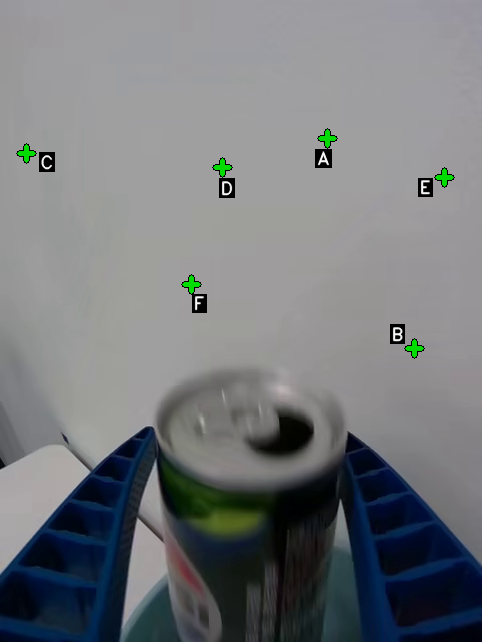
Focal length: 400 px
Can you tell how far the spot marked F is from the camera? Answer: The camera sees the spot marked F at a depth of 282 millimeters.
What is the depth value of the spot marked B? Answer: The camera depth at the spot marked B is 177 millimeters.
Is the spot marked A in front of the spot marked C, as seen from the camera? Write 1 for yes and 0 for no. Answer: 1
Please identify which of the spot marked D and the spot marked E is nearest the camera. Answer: In the comparison between the spot marked D and the spot marked E, the closer to the camera is the spot marked E.
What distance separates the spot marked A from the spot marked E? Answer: As the crow flies, the spot marked A to the spot marked E is 55 millimeters.
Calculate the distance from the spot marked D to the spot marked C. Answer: A straight line from the spot marked D to the spot marked C would be 306 millimeters long.
